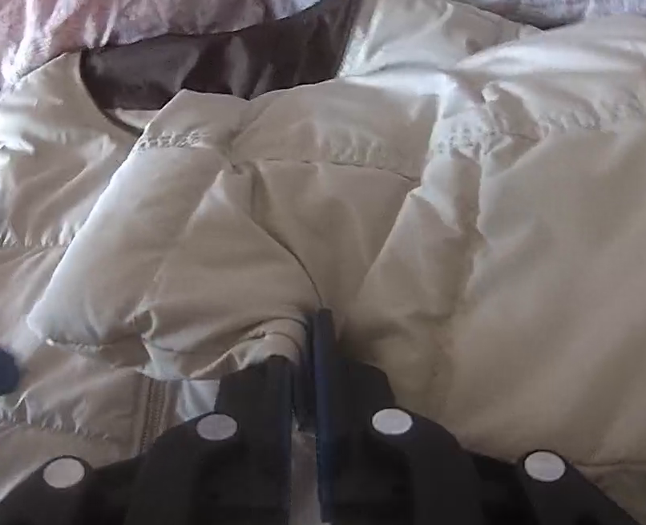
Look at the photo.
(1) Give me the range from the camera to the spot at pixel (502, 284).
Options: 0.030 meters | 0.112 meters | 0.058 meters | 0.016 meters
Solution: 0.112 meters
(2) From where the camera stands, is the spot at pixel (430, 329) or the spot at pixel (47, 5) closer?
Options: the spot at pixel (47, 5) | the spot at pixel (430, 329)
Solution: the spot at pixel (430, 329)
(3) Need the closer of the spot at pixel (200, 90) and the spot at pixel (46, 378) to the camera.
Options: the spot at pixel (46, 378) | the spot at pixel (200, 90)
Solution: the spot at pixel (46, 378)
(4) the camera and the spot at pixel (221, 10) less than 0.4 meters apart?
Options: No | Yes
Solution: Yes
